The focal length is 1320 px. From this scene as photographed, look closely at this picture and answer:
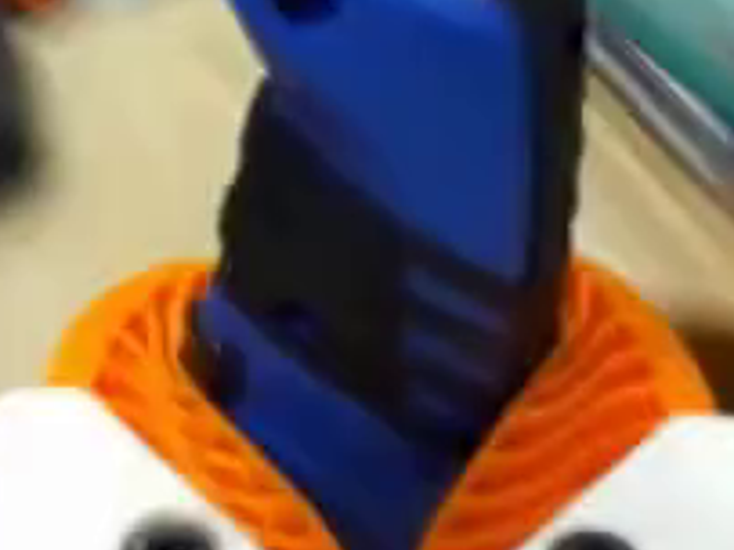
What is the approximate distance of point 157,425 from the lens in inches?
5.83

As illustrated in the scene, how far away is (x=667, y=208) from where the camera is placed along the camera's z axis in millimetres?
710

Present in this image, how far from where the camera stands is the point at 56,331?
0.749m

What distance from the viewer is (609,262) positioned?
2.272ft

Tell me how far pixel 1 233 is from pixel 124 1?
0.807 ft

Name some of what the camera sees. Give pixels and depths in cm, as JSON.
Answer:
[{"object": "screwdriver", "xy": [395, 168], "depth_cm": 15.7}]

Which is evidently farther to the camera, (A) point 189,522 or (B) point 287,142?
(B) point 287,142

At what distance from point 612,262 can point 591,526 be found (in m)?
0.568

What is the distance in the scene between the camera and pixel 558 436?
0.148m

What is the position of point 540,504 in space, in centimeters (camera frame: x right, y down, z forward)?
(1.8, 2.4, 14.1)

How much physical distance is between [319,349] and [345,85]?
0.111 ft

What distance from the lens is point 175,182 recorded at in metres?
0.818

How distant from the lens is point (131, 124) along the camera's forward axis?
2.850ft

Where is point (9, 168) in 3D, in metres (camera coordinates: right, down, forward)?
(-0.226, -0.067, 0.825)

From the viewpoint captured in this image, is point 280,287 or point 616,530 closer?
point 616,530

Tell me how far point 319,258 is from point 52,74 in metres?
0.811

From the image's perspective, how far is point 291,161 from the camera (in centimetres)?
16.2
